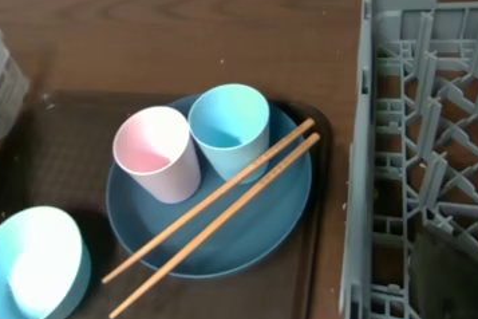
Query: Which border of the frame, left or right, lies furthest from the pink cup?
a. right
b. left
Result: a
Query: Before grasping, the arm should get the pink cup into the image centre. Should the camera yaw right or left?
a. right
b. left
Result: b
